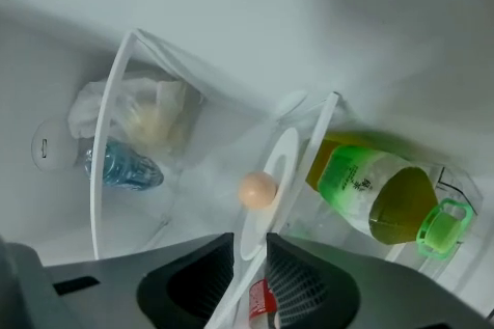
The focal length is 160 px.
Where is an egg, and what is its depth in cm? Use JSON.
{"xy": [255, 190], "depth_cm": 15.6}
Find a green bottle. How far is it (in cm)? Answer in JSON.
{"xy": [382, 194], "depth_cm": 11.1}
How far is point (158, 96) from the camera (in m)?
0.21
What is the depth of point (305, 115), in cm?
21.9
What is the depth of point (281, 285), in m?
0.08
